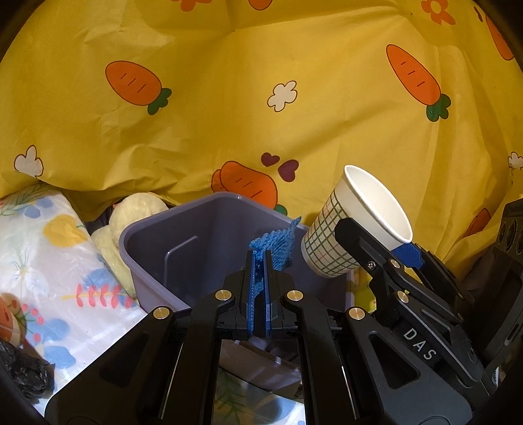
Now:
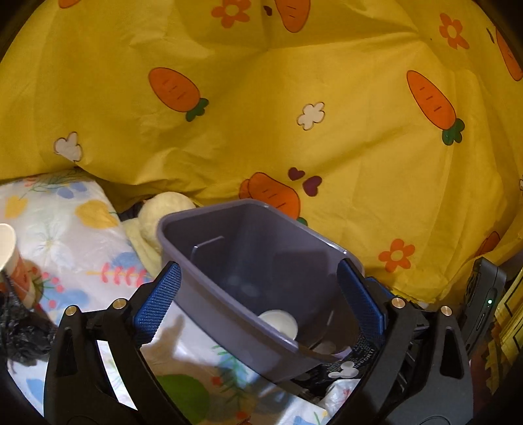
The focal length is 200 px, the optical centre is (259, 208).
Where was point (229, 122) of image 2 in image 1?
[194, 110]
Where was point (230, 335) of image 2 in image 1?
hidden
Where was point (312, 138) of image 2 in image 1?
[284, 120]
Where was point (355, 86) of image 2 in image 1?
[329, 62]
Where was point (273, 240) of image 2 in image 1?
[251, 233]
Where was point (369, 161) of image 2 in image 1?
[349, 141]
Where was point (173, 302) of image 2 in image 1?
hidden
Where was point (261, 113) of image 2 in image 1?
[228, 97]
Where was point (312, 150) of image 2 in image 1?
[286, 133]
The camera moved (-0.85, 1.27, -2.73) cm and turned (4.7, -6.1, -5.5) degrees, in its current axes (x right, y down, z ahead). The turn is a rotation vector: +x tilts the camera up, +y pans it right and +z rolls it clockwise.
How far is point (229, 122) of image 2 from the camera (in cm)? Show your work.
Match in image 1: (194, 110)
Lens distortion: too large to triangulate
Depth ≈ 45.7 cm
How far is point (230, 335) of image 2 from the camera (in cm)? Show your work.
Match in image 1: hidden, so can't triangulate
Depth ≈ 15.8 cm
